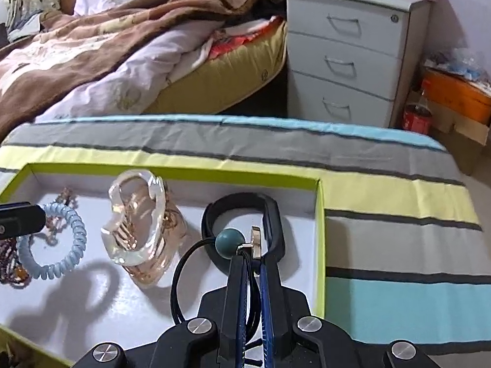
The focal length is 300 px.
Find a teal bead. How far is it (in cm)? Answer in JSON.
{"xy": [228, 240], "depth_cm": 13.1}
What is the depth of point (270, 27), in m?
0.91
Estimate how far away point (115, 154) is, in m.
0.29
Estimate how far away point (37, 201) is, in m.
0.25
